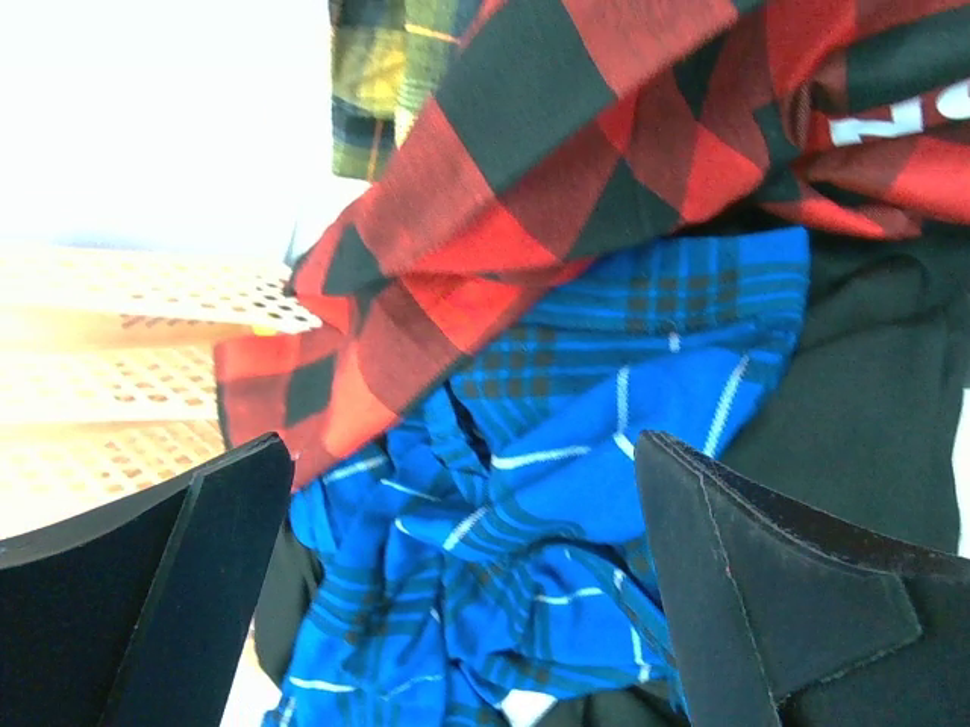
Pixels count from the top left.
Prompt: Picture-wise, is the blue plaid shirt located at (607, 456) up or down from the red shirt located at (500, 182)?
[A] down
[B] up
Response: A

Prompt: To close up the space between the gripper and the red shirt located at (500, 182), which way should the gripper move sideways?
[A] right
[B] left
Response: A

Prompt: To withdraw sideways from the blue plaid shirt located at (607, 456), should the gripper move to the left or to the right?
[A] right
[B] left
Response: B

